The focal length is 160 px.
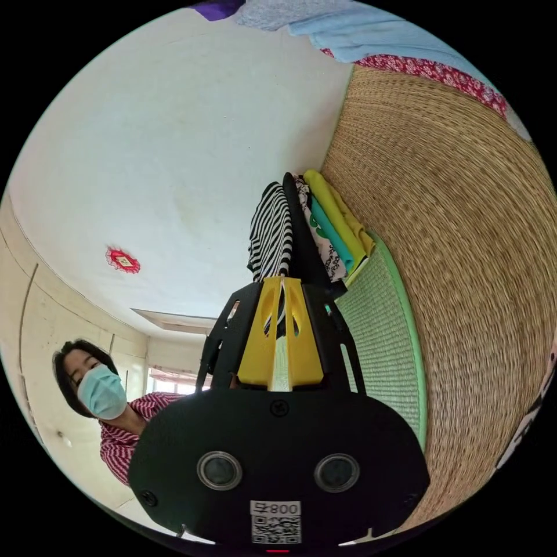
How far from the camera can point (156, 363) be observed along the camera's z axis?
241.5cm
